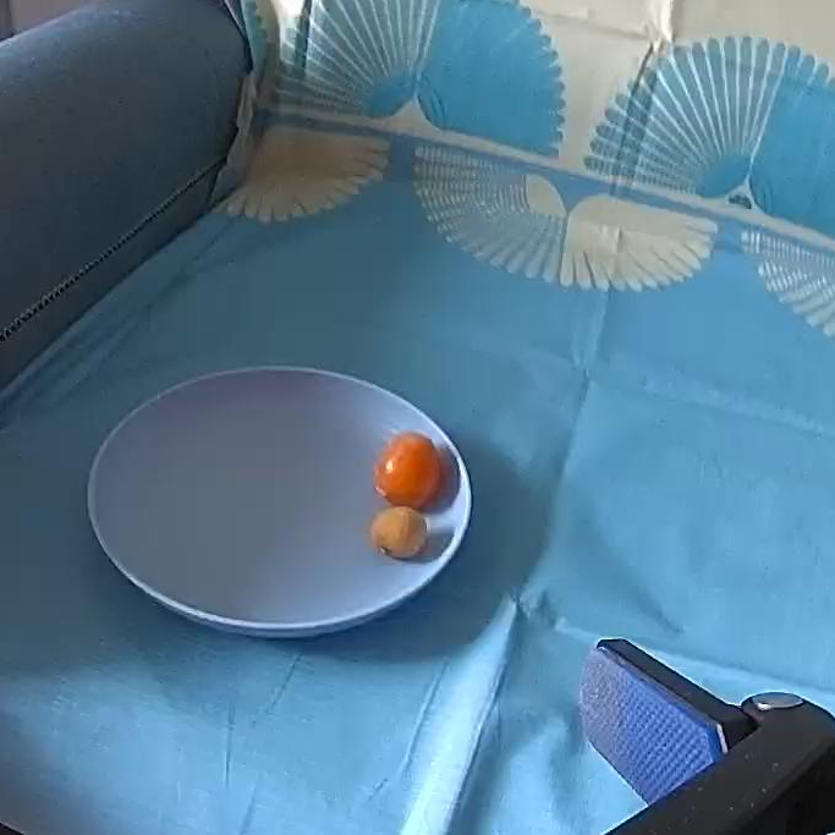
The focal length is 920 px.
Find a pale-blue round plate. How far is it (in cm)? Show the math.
Location: (236, 498)
Endpoints: (88, 502), (471, 502)
Span in the image = 471 − 88 = 383 px
Physical span ≈ 19.5 cm
Distance from the camera = focal length × physical span / span in the image = 920 × 19.5 / 383 = 46.8 cm
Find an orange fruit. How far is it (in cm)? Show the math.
Location: (413, 465)
Endpoints: (400, 505), (418, 433)
Span in the image = √((418 − 400)² + (505 − 433)²) = 74 px
Physical span ≈ 3.9 cm
Distance from the camera = focal length × physical span / span in the image = 920 × 3.9 / 74 = 48.5 cm
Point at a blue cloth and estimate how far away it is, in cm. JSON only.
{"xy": [706, 482], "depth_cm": 49.5}
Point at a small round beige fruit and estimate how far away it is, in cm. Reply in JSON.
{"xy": [400, 532], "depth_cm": 44.5}
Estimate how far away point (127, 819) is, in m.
0.348
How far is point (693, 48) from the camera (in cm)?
66.1
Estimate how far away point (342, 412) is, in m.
0.525
